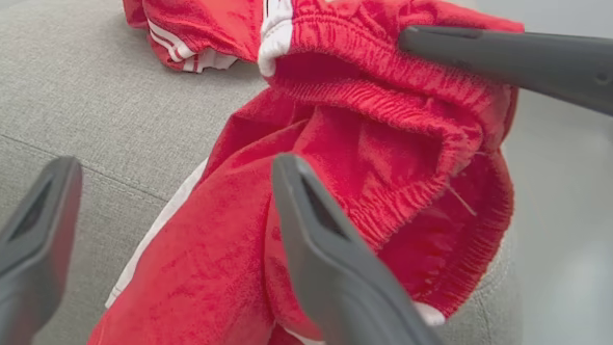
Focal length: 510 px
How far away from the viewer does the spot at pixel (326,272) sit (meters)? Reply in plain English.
The spot at pixel (326,272) is at a depth of 0.075 meters.

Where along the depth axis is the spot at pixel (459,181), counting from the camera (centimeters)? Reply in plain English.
The distance from the camera to the spot at pixel (459,181) is 21.2 centimeters.

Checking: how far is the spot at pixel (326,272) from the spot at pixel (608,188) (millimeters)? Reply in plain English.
The spot at pixel (326,272) and the spot at pixel (608,188) sit about 1247 millimeters from each other.

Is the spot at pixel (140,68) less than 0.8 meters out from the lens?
yes

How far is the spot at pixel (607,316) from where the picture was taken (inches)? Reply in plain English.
From the viewpoint of this photo, the spot at pixel (607,316) is 33.4 inches away.

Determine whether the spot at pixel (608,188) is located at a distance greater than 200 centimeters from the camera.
no

